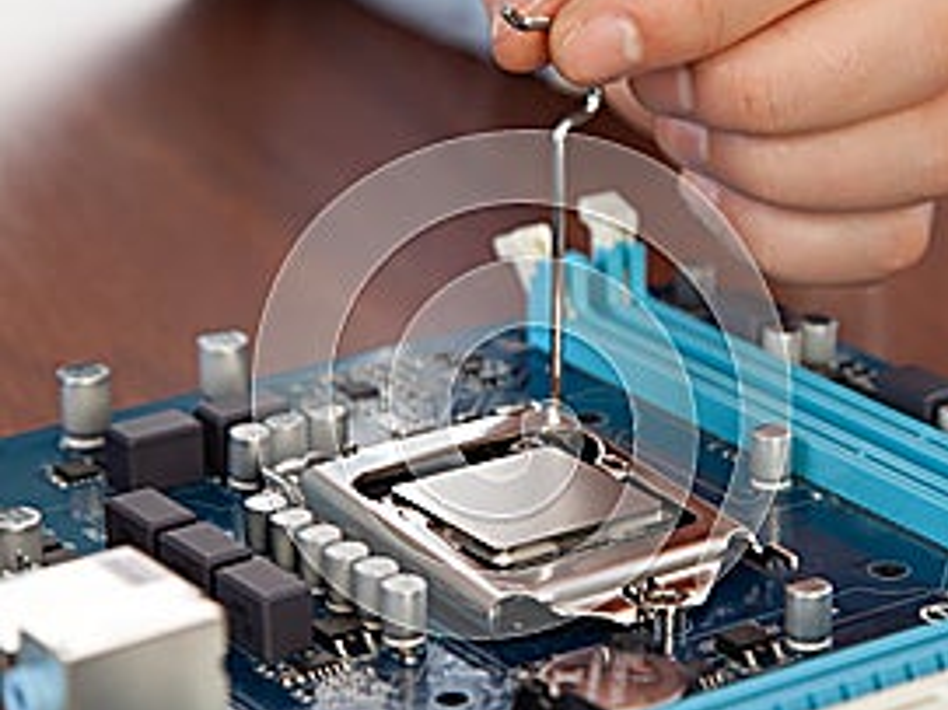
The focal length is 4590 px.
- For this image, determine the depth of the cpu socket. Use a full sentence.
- Along the camera's viewing axis, the cpu socket is 56.7 cm out.
